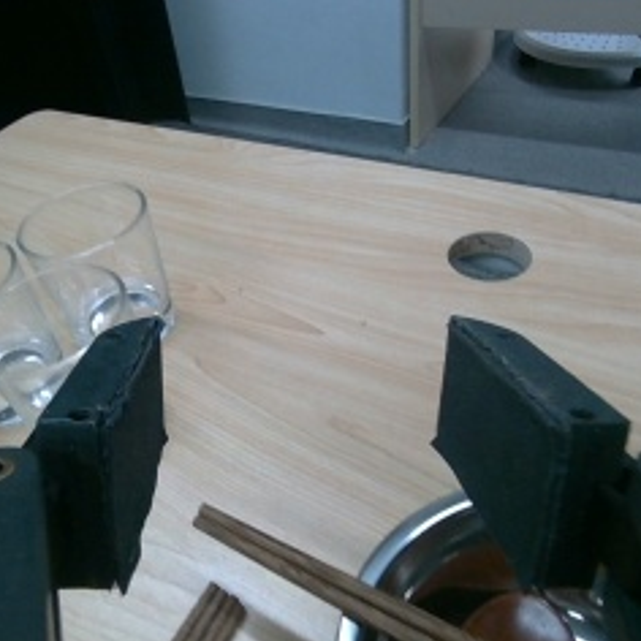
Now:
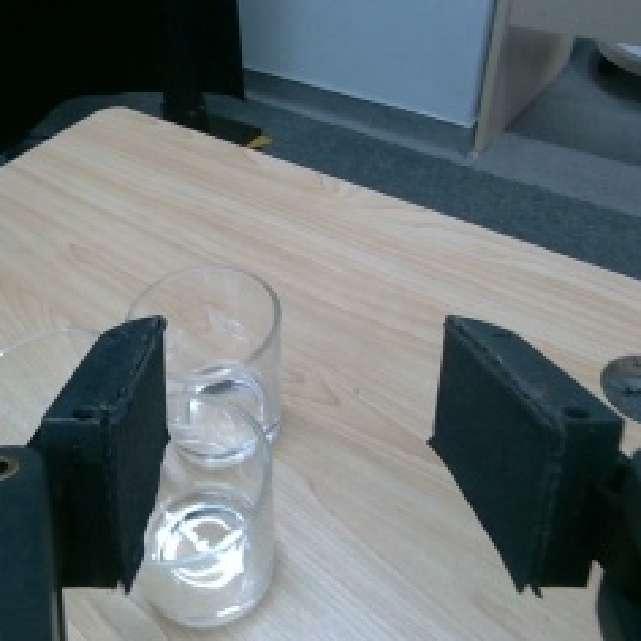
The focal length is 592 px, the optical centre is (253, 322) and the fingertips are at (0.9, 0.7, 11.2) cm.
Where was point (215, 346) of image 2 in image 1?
[110, 271]
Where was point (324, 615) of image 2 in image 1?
[203, 451]
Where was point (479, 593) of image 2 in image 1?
[335, 417]
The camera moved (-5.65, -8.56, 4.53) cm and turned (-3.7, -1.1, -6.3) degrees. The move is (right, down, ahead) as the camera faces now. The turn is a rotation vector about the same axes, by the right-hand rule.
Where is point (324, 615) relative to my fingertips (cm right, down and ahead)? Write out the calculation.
In image 1: (203, 451)
Lens distortion: small
Without the rotation = (203, 451) rotated by (3.7, 1.1, 6.3) degrees = (203, 406)
Disparity in y = 406 - 615 = -209 px
Pixels from centre = 406 - 322 = 84 px
Depth = (focal length · move down - pixels from centre · move ahead) / disparity = (592 · (-8.56) - 84 · 4.53) / (-209) = (-5067.52 - 380.52) / (-209) = -5448.04 / (-209) = 26.1 cm
Right of the camera = (x - centre x) · depth / focal length = (324 - 253) · 26.1 / 592 = 3.1 cm
Down from the camera = (y - centre y) · depth / focal length = (615 - 322) · 26.1 / 592 = 12.9 cm
From the fingertips = (right, down, depth) - fingertips = (3.1, 12.9, 26.1) - (0.9, 0.7, 11.2) = (2.2, 12.2, 14.9) cm
Is that point where the fingertips would close? no
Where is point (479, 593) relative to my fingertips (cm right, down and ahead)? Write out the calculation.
In image 1: (335, 417)
Lens distortion: small
Without the rotation = (335, 417) rotated by (3.7, 1.1, 6.3) degrees = (337, 387)
Disparity in y = 387 - 593 = -206 px
Pixels from centre = 387 - 322 = 65 px
Depth = (focal length · move down - pixels from centre · move ahead) / disparity = (592 · (-8.56) - 65 · 4.53) / (-206) = (-5067.52 - 294.45) / (-206) = -5361.97 / (-206) = 26.0 cm
Right of the camera = (x - centre x) · depth / focal length = (479 - 253) · 26.0 / 592 = 9.9 cm
Down from the camera = (y - centre y) · depth / focal length = (593 - 322) · 26.0 / 592 = 11.9 cm
From the fingertips = (right, down, depth) - fingertips = (9.9, 11.9, 26.0) - (0.9, 0.7, 11.2) = (9.0, 11.2, 14.8) cm
Is that point where the fingertips would close? no
